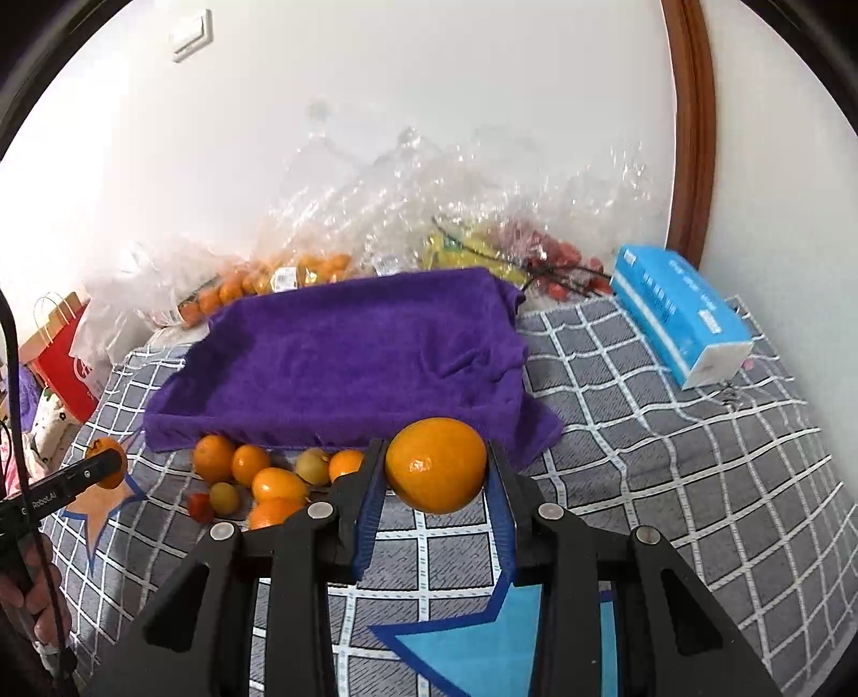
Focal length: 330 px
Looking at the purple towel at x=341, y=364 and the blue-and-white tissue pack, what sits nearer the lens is the blue-and-white tissue pack.
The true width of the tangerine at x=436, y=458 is 1.3 inches.
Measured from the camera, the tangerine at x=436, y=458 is 4.0 inches away.
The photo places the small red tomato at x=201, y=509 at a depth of 7.2 inches.
